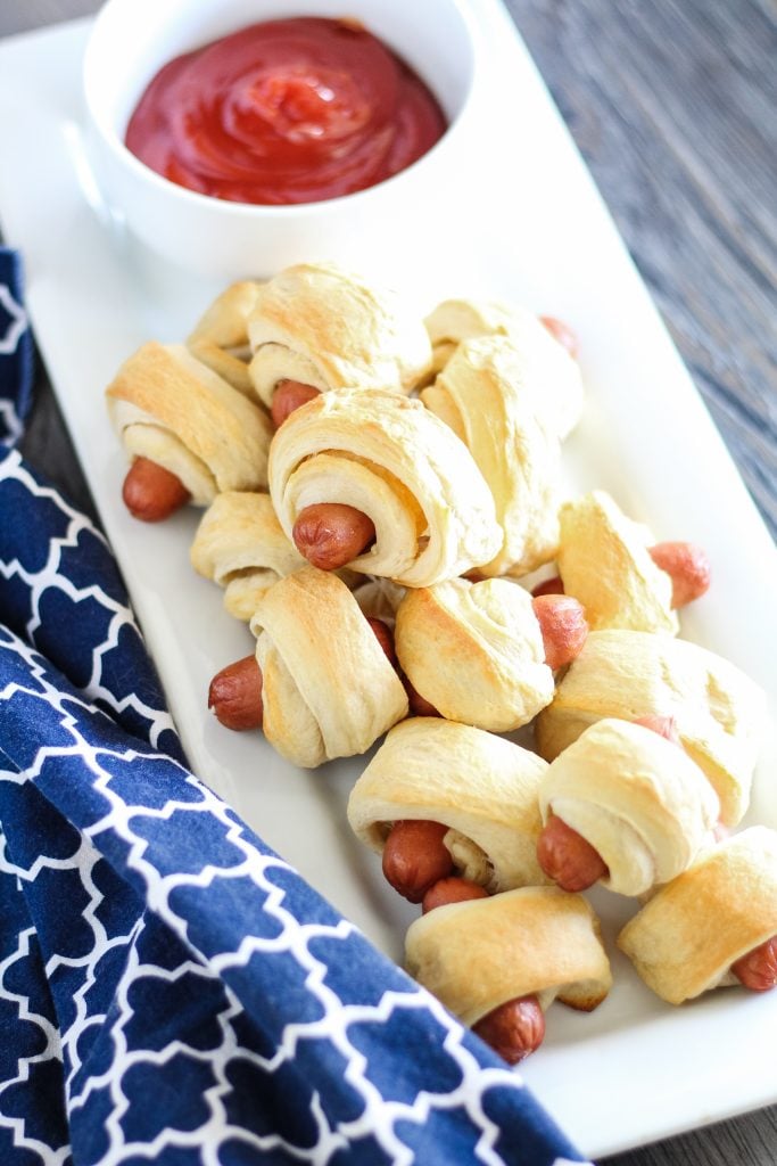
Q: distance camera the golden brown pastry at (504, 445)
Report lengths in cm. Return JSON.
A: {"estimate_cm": 47.6}
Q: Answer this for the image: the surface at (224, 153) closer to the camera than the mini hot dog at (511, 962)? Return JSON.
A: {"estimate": false}
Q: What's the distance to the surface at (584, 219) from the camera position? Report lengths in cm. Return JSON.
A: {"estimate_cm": 55.3}
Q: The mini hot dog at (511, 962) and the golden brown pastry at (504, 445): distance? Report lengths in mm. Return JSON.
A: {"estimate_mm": 117}
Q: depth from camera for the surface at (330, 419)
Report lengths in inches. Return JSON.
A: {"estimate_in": 17.8}
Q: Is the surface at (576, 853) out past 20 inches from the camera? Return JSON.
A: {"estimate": false}
